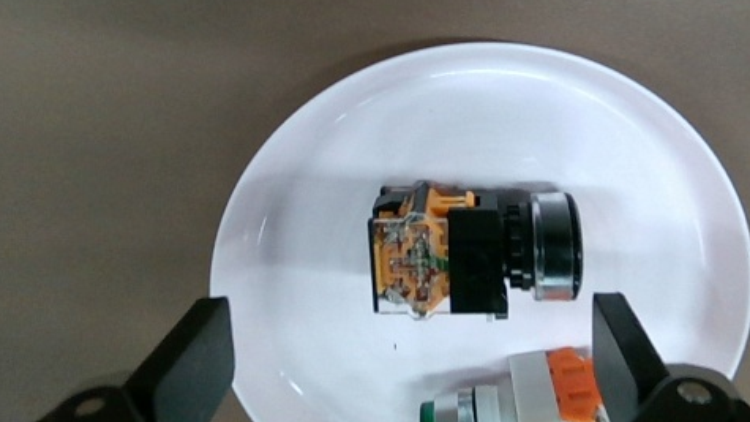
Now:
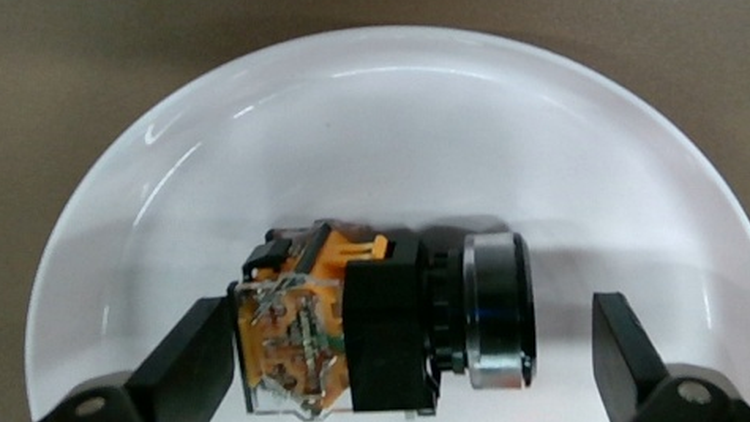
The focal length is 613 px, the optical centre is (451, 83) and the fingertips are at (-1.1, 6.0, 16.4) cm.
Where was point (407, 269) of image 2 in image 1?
[493, 214]
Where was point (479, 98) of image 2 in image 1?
[541, 95]
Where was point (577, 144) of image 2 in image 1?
[612, 131]
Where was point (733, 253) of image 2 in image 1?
[723, 217]
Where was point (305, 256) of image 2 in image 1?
[416, 203]
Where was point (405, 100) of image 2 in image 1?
[486, 94]
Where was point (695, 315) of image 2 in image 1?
[692, 259]
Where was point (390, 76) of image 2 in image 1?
[476, 77]
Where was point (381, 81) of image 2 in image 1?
[469, 80]
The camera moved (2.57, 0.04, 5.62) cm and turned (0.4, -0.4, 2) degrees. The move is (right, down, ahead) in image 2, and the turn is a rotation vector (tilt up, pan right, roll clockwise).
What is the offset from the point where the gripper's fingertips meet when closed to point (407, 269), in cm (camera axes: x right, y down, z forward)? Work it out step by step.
Match in image 1: (493, 214)
Lens distortion: small
Without the rotation = (493, 214) rotated by (-0.4, 0.4, -2) degrees = (502, 217)
Disparity in x = 502 - 407 = 95 px
Pixels from centre = 502 - 451 = 51 px
Depth = (focal length * move right - pixels from centre * move ahead) / disparity = (613 * 2.57 - 51 * 5.62) / 95 = (1575.41 - 286.62) / 95 = 1288.79 / 95 = 13.6 cm
Right of the camera = (x - centre x) * depth / focal length = (407 - 451) * 13.6 / 613 = -1.0 cm
Down from the camera = (y - centre y) * depth / focal length = (269 - 83) * 13.6 / 613 = 4.1 cm
Offset = (right, down, depth) - fingertips = (-1.0, 4.1, 13.6) - (-1.1, 6.0, 16.4) = (0.1, -1.9, -2.8) cm
Between the fingers? no
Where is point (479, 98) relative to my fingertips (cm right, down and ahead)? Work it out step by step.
Match in image 1: (541, 95)
Lens distortion: small
Without the rotation = (541, 95) rotated by (-0.4, 0.4, -2) degrees = (546, 96)
Disparity in x = 546 - 479 = 67 px
Pixels from centre = 546 - 451 = 95 px
Depth = (focal length * move right - pixels from centre * move ahead) / disparity = (613 * 2.57 - 95 * 5.62) / 67 = (1575.41 - 533.9) / 67 = 1041.51 / 67 = 15.5 cm
Right of the camera = (x - centre x) * depth / focal length = (479 - 451) * 15.5 / 613 = 0.7 cm
Down from the camera = (y - centre y) * depth / focal length = (98 - 83) * 15.5 / 613 = 0.4 cm
Offset = (right, down, depth) - fingertips = (0.7, 0.4, 15.5) - (-1.1, 6.0, 16.4) = (1.8, -5.6, -0.9) cm
Between the fingers? no
